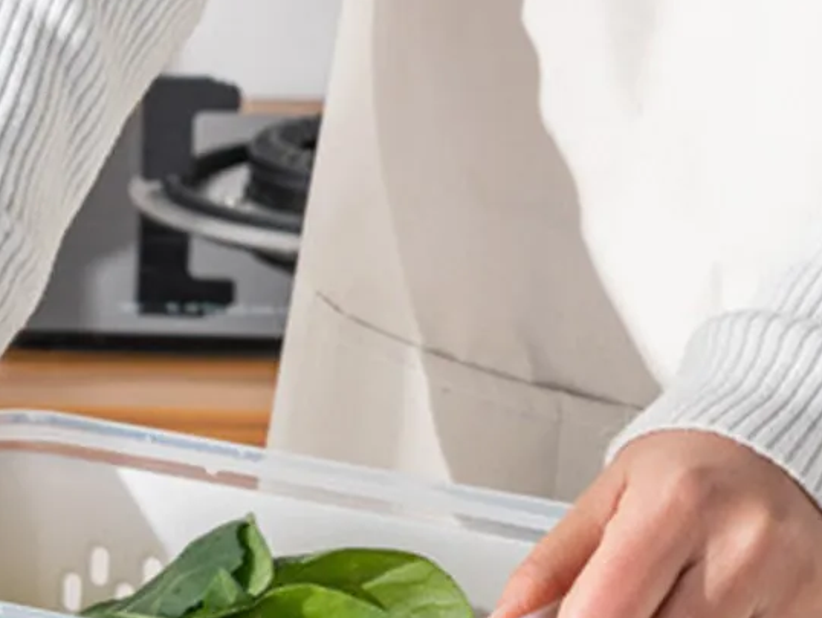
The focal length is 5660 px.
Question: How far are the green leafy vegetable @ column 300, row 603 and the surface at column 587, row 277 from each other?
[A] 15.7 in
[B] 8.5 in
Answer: A

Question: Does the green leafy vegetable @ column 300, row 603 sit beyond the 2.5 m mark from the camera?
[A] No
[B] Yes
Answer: A

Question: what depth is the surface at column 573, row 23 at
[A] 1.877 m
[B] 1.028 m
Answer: A

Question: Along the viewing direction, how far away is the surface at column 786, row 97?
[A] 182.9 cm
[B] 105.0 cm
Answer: A

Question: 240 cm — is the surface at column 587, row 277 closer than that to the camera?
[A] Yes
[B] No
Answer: A

